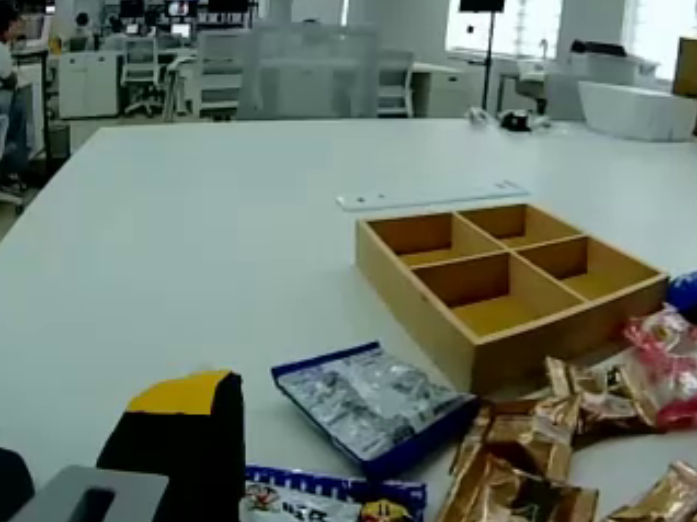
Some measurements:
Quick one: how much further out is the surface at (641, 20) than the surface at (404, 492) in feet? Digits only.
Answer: 6.7
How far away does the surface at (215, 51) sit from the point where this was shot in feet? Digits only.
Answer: 9.5
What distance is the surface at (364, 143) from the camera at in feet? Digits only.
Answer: 3.0
